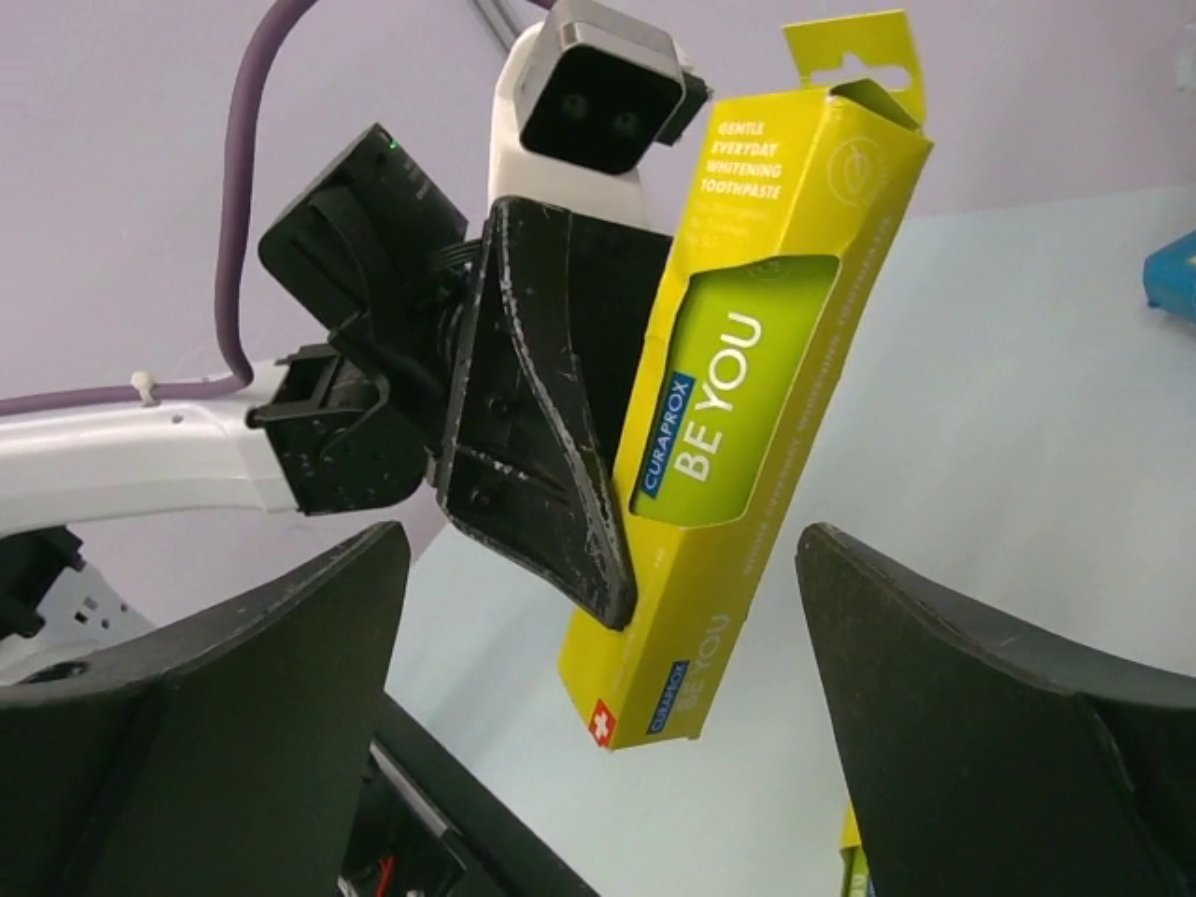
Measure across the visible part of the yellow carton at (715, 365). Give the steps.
True size ≈ 4.4 cm
Opposite edges: (646, 338), (825, 408)
Size in pixels = √((825 − 646)² + (408 − 338)²) = 192 px
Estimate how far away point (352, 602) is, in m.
0.12
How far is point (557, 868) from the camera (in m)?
0.50
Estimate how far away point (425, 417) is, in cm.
31.2
